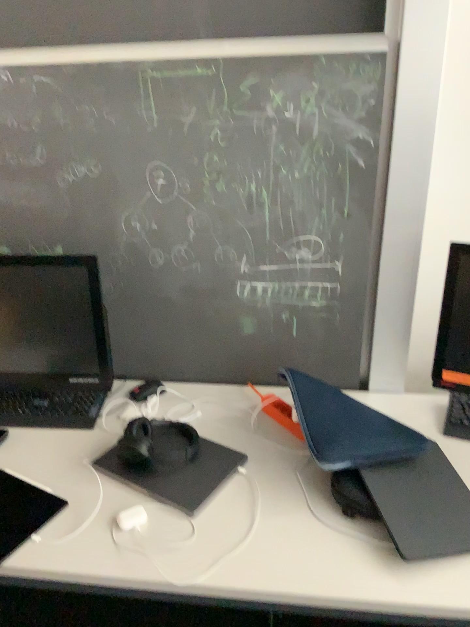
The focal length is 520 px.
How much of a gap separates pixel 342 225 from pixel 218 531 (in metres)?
0.81

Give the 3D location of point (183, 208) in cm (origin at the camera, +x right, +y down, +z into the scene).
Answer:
(-14, -27, 142)

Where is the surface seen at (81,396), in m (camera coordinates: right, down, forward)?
(-0.43, 0.25, 1.48)

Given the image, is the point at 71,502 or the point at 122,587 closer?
the point at 122,587

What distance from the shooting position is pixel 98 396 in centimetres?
148

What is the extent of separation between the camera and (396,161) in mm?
1305

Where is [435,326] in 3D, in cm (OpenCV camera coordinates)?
(65, 6, 167)

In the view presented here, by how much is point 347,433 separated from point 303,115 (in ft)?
2.51

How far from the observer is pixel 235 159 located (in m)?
1.35

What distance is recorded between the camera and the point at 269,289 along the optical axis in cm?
148

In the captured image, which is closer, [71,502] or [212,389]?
[71,502]

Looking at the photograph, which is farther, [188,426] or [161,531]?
[188,426]

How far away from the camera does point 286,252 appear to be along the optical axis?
1432mm

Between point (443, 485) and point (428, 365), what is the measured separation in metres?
0.68

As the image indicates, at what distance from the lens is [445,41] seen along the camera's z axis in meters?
1.39

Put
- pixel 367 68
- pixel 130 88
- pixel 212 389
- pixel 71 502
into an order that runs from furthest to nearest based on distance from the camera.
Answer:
pixel 212 389 → pixel 130 88 → pixel 367 68 → pixel 71 502

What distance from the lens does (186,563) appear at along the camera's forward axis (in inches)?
39.2

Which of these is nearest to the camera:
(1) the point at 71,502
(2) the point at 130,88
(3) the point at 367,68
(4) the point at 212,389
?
(1) the point at 71,502

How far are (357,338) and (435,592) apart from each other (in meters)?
0.71

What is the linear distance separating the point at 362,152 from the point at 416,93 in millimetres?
196

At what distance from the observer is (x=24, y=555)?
101 cm

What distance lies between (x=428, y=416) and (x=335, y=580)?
58 cm

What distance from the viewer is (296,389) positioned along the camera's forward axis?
4.15 ft
